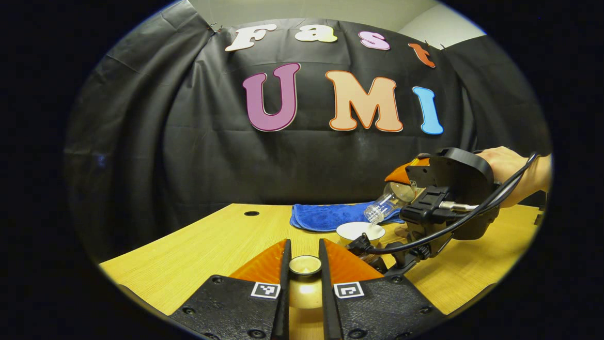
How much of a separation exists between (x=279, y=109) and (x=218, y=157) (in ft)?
1.116

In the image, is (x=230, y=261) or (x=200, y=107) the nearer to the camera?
(x=230, y=261)

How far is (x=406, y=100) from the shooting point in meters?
0.596

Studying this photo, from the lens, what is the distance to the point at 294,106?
0.549 meters

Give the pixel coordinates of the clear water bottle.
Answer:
(385, 205)

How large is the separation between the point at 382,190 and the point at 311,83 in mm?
597

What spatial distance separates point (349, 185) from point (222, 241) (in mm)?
517

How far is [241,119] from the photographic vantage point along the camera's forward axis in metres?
0.644

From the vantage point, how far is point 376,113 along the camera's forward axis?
0.603 meters

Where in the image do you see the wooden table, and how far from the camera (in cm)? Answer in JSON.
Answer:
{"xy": [207, 243], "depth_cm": 26.9}

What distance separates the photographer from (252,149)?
65.3cm

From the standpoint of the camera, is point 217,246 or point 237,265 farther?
point 217,246

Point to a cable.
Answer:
[439, 232]

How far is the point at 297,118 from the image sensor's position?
2.042 feet

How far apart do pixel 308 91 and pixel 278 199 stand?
0.527 meters

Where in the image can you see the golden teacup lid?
(305,265)

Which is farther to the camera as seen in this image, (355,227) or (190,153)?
(190,153)

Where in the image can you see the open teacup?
(359, 231)

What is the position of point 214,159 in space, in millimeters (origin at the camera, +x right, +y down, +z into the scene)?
(-372, -50, 629)

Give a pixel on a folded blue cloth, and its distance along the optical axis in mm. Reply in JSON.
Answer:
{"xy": [328, 216], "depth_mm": 420}

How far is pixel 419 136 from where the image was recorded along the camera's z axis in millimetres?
600

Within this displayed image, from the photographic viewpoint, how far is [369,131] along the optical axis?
24.07 inches

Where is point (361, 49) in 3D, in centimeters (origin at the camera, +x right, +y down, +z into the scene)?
(31.1, -72.3, 60.5)
